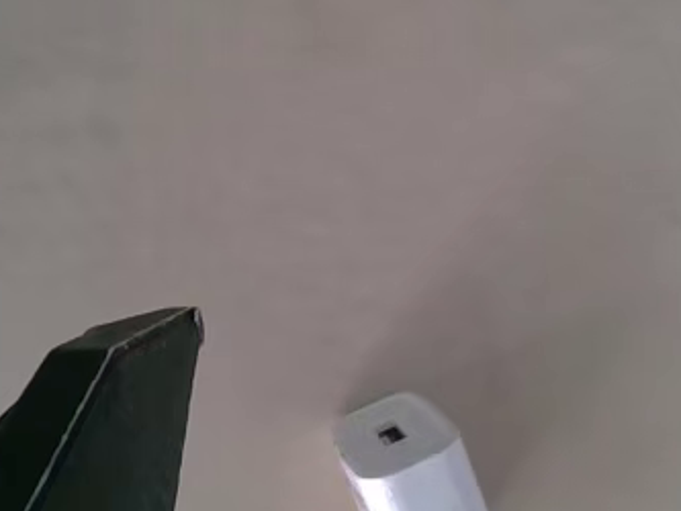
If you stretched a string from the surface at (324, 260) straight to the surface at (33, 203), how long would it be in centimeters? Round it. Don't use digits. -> six centimetres
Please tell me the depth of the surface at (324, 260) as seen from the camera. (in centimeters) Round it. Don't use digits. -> eighteen centimetres
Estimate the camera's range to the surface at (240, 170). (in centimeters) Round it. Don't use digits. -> eighteen centimetres
